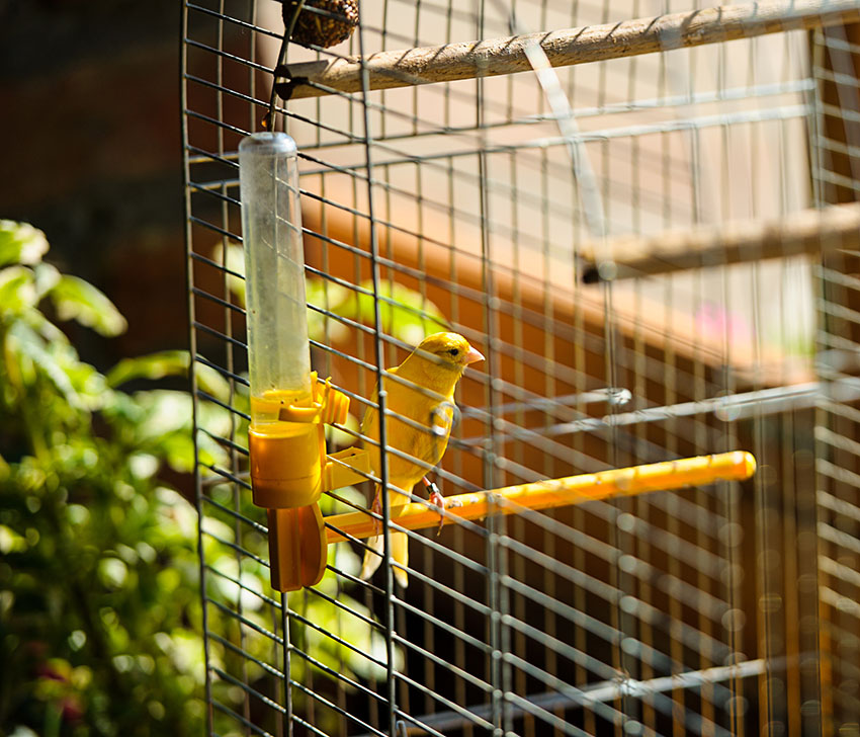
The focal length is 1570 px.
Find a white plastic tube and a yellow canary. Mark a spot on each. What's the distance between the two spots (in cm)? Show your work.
White plastic tube: at (278, 327), depth: about 62.9 cm
Yellow canary: at (414, 436), depth: about 69.9 cm
Difference across the image: about 7.1 cm
Depth difference = 69.9 - 62.9 = 7.0 cm
Straight-line distance = sqrt(difference across the image^2 + depth difference^2) = sqrt(7.1^2 + 7.0^2) = 10.0 cm
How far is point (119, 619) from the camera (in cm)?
99.5
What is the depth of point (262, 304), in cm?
62.8
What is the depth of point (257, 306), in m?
0.63
